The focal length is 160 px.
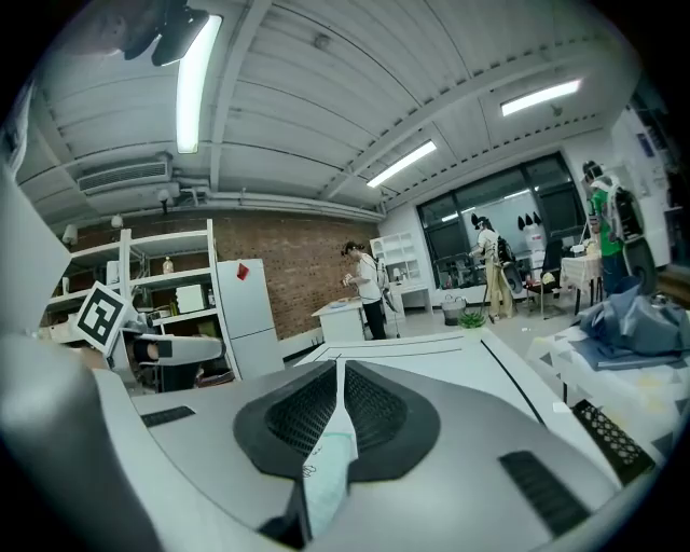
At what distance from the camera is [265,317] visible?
1.76 meters

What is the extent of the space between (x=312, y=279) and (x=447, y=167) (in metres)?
3.56

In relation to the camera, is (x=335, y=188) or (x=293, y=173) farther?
(x=335, y=188)

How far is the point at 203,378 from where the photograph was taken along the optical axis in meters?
1.08

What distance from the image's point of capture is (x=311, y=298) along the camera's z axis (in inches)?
111.40

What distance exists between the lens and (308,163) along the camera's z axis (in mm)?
2121

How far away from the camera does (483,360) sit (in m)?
0.27

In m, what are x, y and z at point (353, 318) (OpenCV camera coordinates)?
(0.145, 0.428, 1.858)

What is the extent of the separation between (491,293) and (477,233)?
159.0 centimetres

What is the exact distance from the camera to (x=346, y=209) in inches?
123.55

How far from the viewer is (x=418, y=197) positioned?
130.67 inches

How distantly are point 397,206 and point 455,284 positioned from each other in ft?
7.62

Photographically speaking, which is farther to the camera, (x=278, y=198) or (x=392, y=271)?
(x=392, y=271)

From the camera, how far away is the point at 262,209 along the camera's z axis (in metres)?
2.47

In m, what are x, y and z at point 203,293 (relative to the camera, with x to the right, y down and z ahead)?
(-1.435, 0.125, 1.408)

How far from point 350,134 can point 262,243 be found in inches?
80.28

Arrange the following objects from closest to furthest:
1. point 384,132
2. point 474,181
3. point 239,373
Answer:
1. point 239,373
2. point 384,132
3. point 474,181
